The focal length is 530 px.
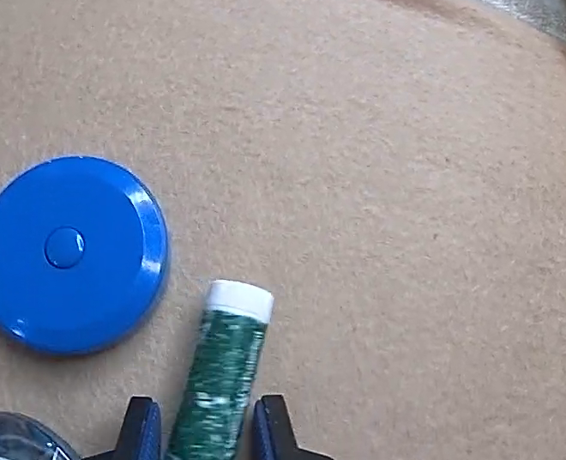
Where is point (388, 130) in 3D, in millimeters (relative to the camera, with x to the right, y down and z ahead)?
(31, -29, 152)

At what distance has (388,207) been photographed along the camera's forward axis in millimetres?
145

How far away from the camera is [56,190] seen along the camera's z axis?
122 mm

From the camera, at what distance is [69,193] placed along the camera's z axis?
12.2cm

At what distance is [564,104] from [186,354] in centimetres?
15.0

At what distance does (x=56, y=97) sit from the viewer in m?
0.145

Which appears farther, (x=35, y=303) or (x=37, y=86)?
(x=37, y=86)

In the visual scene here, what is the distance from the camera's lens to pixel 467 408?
130 millimetres

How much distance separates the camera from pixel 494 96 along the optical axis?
16.1 cm

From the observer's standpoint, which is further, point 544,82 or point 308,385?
point 544,82

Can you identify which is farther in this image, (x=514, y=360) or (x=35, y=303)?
(x=514, y=360)

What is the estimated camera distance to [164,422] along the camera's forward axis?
0.121 meters

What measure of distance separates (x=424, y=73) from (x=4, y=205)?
0.129 m

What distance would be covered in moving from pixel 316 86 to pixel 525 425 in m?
0.114

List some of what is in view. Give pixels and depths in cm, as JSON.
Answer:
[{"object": "tan mat", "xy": [417, 212], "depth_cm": 14.5}, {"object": "blue disc", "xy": [69, 255], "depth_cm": 11.7}, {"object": "green tube", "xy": [215, 418], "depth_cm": 10.7}]

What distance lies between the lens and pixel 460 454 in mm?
126

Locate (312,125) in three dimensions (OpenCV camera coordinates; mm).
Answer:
(9, -30, 150)
